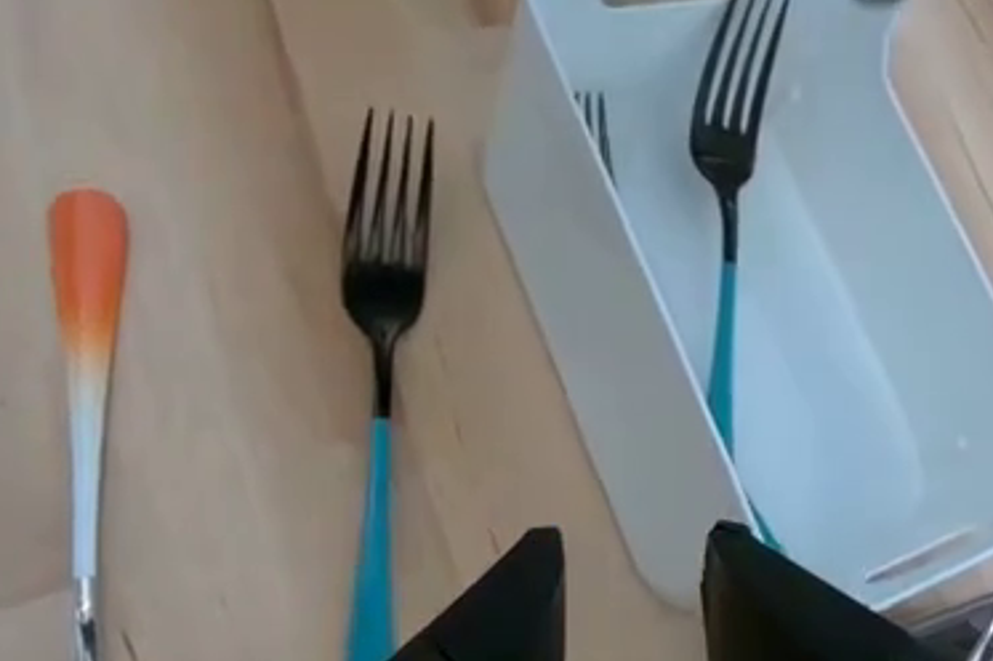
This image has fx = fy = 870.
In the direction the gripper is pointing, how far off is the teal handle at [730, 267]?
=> 19.6 cm
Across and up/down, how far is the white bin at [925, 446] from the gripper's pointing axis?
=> right 12.3 cm; down 6.8 cm
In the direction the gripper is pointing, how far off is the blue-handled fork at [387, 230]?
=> 18.5 cm
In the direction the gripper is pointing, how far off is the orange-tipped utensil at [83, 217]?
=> 15.4 cm
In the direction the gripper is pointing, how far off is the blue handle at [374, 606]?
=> 11.1 cm
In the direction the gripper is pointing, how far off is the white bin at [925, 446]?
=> 19.5 cm
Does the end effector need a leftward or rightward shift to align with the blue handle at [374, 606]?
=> left
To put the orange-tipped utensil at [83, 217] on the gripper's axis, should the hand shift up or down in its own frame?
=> up
